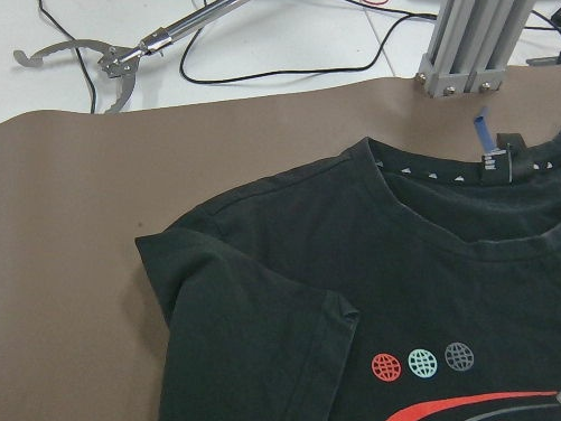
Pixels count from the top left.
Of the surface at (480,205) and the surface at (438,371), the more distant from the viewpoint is the surface at (480,205).
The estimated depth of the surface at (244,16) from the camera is 69cm.
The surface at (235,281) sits 34cm from the camera.
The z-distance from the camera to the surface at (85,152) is 41cm.
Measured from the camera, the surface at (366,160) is 39cm away.
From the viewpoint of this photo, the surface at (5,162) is 40cm away.
